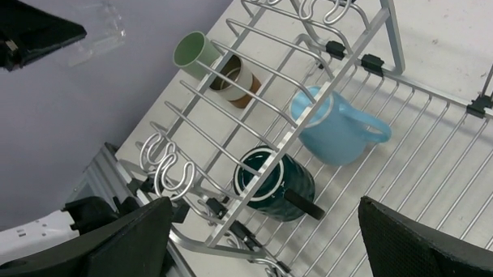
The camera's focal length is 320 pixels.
Operator: Which direction, left or right, would you tug the light-blue mug to get it farther from the middle of the image?
A. right
B. left
Robot: A
Operator: If the left half of the photo were blacked out, could you still see the light-blue mug?
A. yes
B. no
Robot: A
Operator: Suppose the image is mirrored so that its top and bottom trade places. Is the dish rack at pixel [446, 167] then on the left or right side?
A. right
B. left
Robot: A
